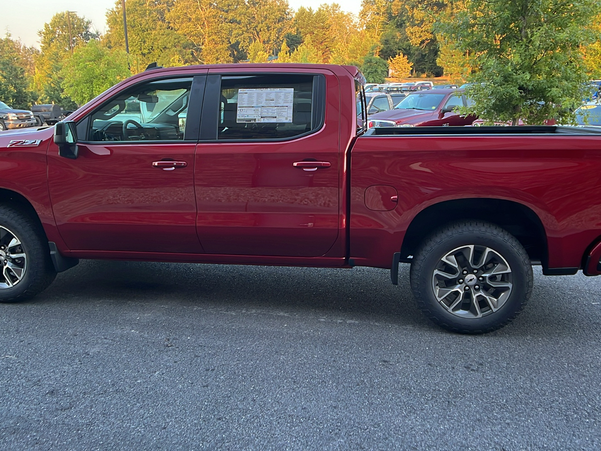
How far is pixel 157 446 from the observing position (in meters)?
2.83

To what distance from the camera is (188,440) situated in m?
2.87

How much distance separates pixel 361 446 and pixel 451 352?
129 cm

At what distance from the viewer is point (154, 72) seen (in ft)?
14.6

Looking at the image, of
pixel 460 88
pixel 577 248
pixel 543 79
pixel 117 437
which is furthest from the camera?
pixel 460 88

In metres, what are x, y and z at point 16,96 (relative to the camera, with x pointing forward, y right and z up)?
(38.21, -19.32, 8.75)

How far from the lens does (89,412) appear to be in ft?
10.2

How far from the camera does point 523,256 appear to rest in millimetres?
3942

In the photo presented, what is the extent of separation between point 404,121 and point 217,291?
994 centimetres

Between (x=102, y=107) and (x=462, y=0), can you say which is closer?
(x=102, y=107)

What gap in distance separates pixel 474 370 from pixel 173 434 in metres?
1.90

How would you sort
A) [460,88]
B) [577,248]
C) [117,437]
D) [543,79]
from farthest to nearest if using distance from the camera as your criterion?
[460,88], [543,79], [577,248], [117,437]

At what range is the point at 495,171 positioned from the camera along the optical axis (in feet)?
12.6

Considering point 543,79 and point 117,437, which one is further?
point 543,79

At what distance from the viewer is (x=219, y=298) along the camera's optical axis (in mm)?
4909

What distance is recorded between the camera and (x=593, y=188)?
3.79 meters

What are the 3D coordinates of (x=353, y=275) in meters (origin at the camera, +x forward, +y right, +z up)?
(5.56, 0.52, -0.49)

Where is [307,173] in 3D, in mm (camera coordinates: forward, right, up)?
(4080, 51, 373)

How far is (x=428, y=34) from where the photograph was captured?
6767cm

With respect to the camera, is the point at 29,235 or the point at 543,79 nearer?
the point at 29,235

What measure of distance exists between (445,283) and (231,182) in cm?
173

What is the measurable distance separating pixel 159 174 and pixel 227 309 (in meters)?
1.23

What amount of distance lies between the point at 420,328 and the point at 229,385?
1.59m
